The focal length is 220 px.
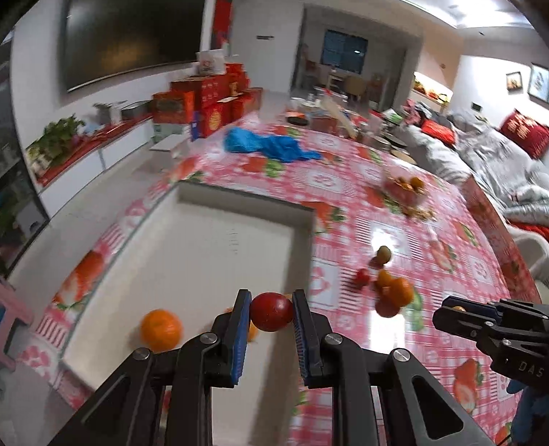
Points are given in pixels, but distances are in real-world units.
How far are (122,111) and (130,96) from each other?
26.8 cm

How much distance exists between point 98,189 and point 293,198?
147.9cm

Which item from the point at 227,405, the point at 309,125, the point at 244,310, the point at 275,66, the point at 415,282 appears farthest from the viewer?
the point at 275,66

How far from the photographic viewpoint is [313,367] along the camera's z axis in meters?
0.066

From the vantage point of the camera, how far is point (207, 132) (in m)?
1.914

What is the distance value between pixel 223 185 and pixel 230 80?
2.423 meters

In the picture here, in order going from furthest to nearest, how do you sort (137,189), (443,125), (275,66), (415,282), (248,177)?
(275,66)
(443,125)
(137,189)
(248,177)
(415,282)

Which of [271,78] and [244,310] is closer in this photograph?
[244,310]

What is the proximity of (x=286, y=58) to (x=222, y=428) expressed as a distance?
16.122ft

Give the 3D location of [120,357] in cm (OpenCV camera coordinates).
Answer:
(-15.0, 12.6, 14.8)

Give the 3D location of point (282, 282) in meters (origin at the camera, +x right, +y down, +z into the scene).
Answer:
(0.010, 0.067, 0.250)

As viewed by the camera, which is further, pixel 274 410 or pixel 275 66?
pixel 275 66

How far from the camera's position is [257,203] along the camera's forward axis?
1.036ft

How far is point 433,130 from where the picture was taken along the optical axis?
6.000ft

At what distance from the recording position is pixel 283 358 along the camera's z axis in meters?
0.183

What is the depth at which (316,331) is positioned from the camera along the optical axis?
0.083 metres

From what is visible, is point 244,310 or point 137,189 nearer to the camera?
point 244,310

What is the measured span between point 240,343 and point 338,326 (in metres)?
0.174

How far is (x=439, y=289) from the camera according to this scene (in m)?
0.269

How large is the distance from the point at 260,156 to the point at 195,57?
263.8 centimetres

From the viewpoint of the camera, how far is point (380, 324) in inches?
8.76

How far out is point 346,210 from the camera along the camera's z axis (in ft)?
1.238

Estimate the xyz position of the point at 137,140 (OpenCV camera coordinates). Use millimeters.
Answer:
(-1126, -708, 1510)
